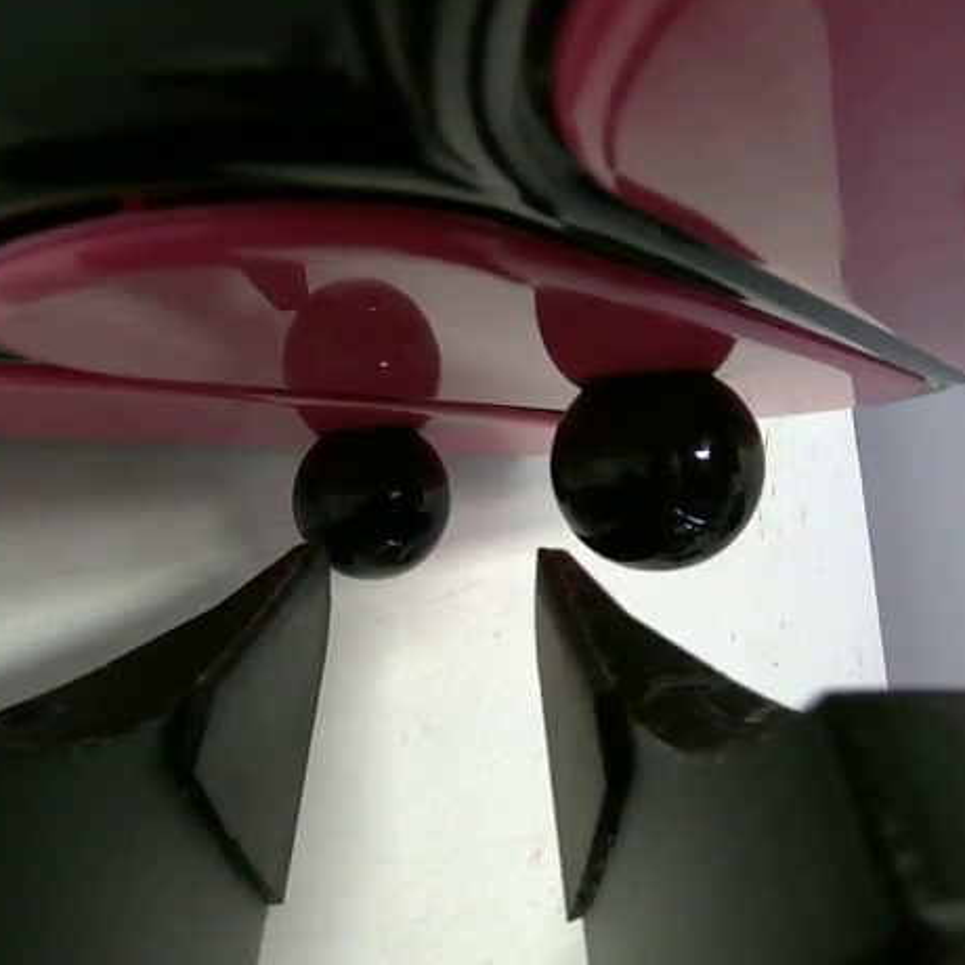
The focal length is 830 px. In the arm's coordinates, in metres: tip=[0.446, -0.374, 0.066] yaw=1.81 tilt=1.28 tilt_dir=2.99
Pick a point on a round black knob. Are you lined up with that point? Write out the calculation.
Round black knob: at (655, 452)
Going straight down, the gripper lands at: (430, 562)
Error right in the image: about -0.012 m, after correcting for the viewing angle (in raw pixels, the point is right of the landing spot)
Error up in the image: about 0.011 m
Image right, in the arm's axes = (cos(yaw), sin(yaw)) = (cos(1.81), sin(1.81)) = (-0.237, 0.972)
Image up, in the arm's axes = (-sin(yaw), cos(yaw)) = (-0.972, -0.237)
Move = error right * image right + error up * image up = -0.012 * (-0.237, 0.972) + 0.011 * (-0.972, -0.237) = (-0.008, -0.014) m
Target = tip + move = (0.446, -0.374) + (-0.008, -0.014) = (0.438, -0.388) m
Length of the move = sqrt((-0.008)^2 + (-0.014)^2) = 0.016 m
Lined up (within 0.02 m)? 0.016 < 0.02, so yes
